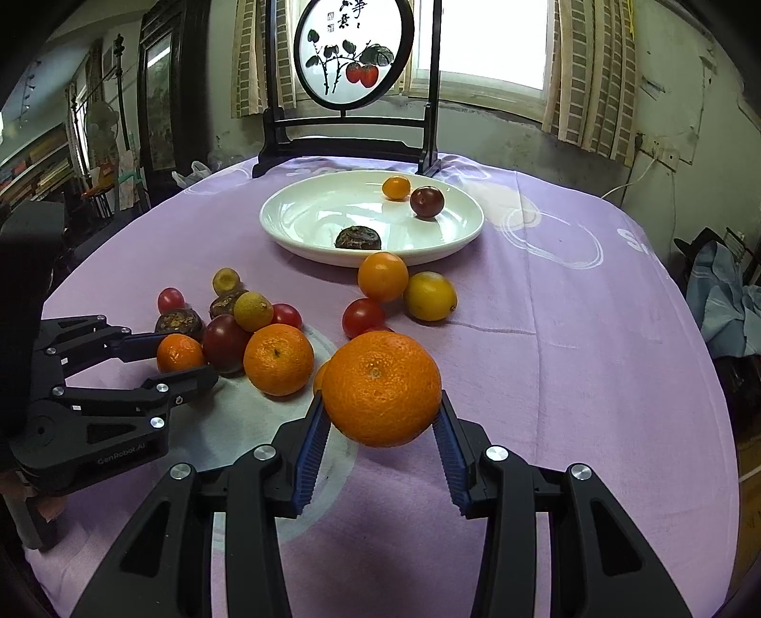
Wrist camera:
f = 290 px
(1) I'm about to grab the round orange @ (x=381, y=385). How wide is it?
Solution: 4.5 cm.
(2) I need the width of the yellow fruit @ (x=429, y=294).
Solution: 3.9 cm.
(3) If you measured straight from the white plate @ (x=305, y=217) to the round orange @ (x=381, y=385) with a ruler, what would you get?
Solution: 30.0 cm.
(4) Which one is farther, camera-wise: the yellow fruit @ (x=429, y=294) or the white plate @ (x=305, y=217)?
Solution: The white plate.
